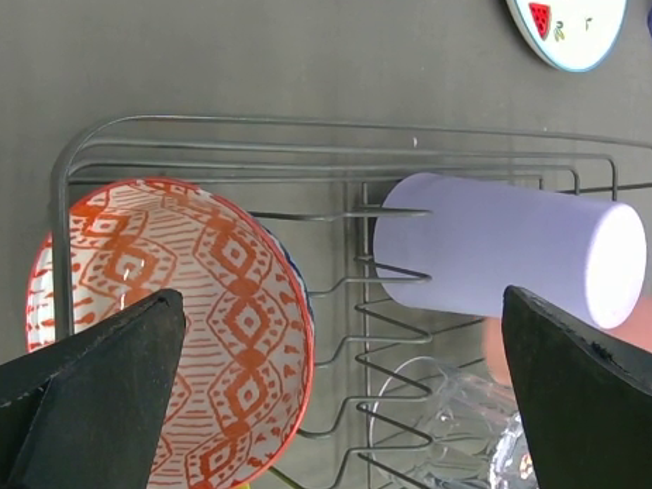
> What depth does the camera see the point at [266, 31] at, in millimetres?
303
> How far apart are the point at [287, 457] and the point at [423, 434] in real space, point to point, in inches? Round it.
4
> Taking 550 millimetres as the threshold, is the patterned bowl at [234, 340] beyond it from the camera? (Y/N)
N
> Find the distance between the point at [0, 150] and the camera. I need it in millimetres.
231
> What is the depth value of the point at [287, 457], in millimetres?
337
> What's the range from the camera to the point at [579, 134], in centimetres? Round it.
52
